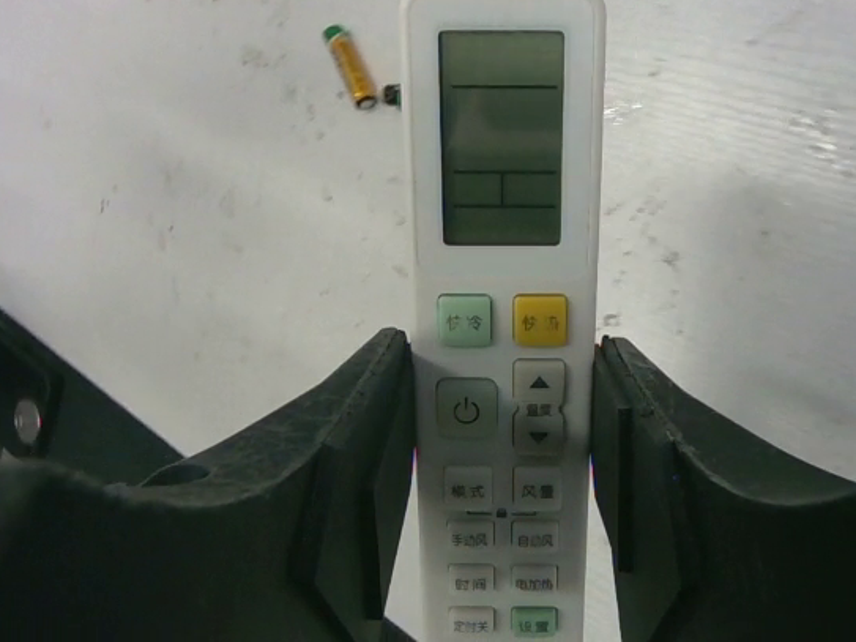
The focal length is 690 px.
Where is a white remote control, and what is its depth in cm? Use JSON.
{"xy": [505, 43], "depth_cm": 11.6}
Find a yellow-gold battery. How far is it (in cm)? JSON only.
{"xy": [342, 49], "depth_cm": 32.2}
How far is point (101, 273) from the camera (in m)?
0.425
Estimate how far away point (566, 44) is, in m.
0.116
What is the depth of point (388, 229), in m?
0.319
